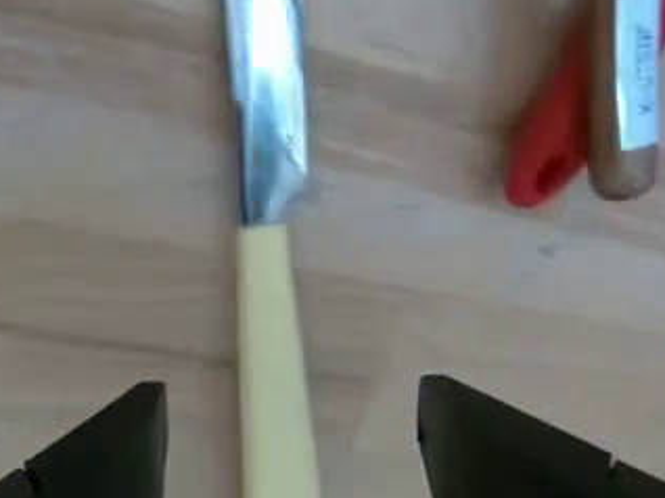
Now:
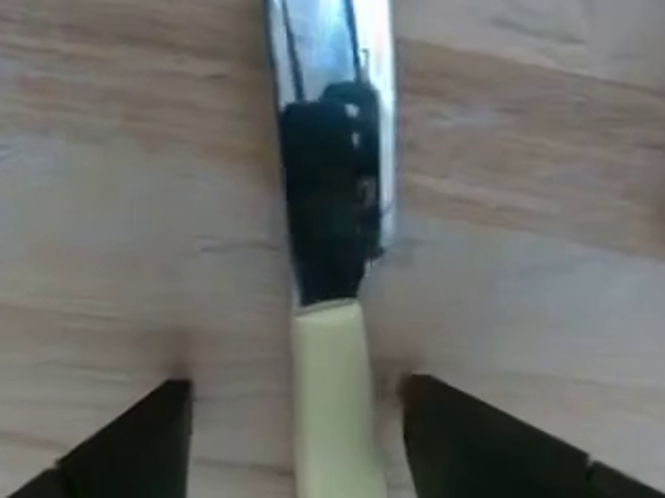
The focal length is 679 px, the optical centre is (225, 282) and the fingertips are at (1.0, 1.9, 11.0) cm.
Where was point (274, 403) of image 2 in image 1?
[217, 304]
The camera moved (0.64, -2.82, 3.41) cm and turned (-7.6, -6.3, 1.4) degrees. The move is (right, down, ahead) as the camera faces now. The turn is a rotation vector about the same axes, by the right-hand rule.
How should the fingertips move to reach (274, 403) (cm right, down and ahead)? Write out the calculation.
Match in image 1: (217, 304)
Lens distortion: small
Corrected for the turn = (217, 304) rotated by (7.6, 6.3, -1.4) degrees = (292, 213)
Disparity in y = 213 - 403 = -190 px
Pixels from centre = 213 - 282 = -69 px
Depth = (focal length * move down - pixels from centre * move ahead) / disparity = (679 * (-2.82) - (-69) * 3.41) / (-190) = (-1914.78 - (-235.29)) / (-190) = -1679.49 / (-190) = 8.8 cm
Right of the camera = (x - centre x) * depth / focal length = (274 - 225) * 8.8 / 679 = 0.6 cm
Down from the camera = (y - centre y) * depth / focal length = (403 - 282) * 8.8 / 679 = 1.6 cm
From the fingertips = (right, down, depth) - fingertips = (0.6, 1.6, 8.8) - (1.0, 1.9, 11.0) = (-0.4, -0.3, -2.2) cm
Would closing now pinch that exact spot? maybe
